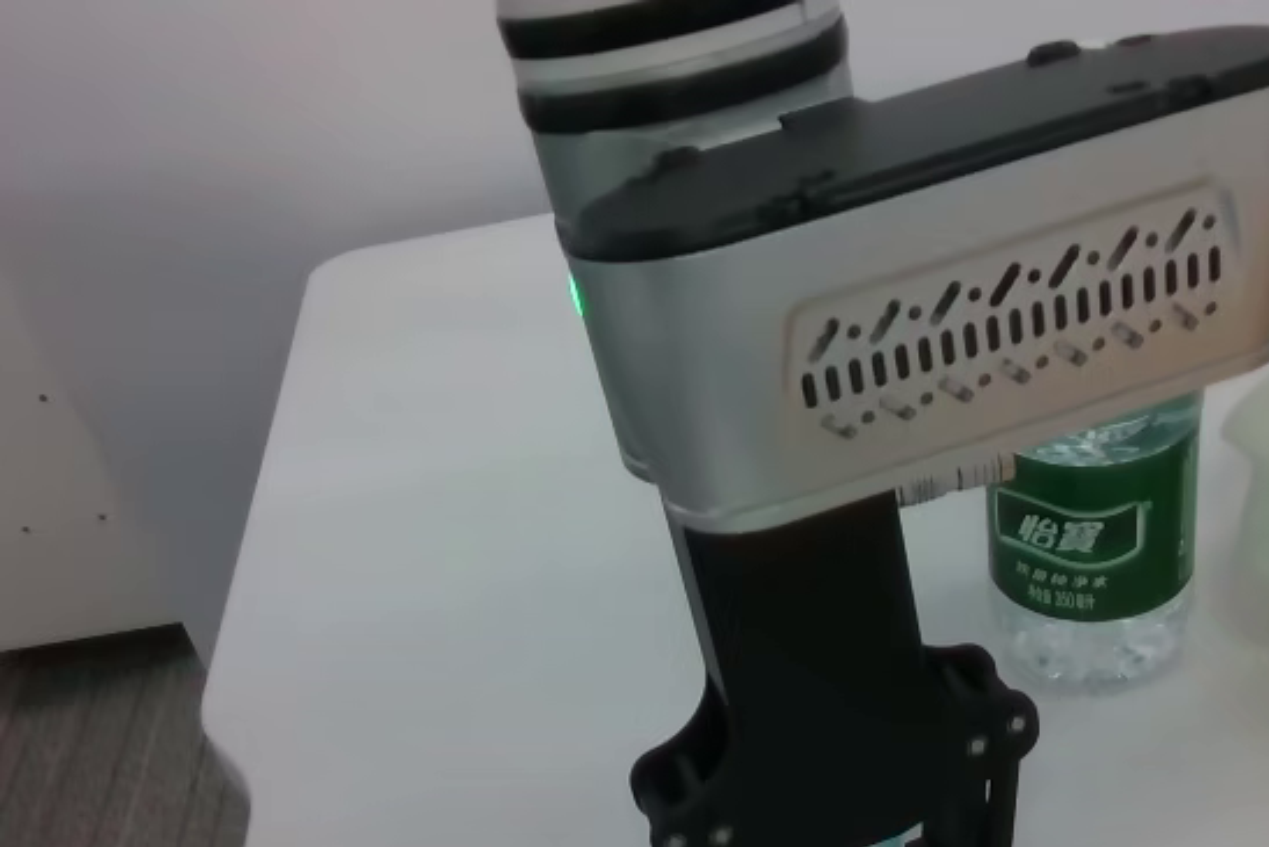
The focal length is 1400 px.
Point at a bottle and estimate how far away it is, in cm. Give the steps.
Pixel: (1096, 516)
Edge pixels: (992, 535), (1193, 544)
Span in pixels = sqrt((1193 - 992)**2 + (544 - 535)**2) = 201 px
Physical span ~ 5.6 cm
Distance = focal length * physical span / span in pixels = 1400 * 5.6 / 201 = 39.0 cm
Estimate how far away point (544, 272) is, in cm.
72.7
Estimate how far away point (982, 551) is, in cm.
48.4
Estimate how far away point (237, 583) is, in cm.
53.0
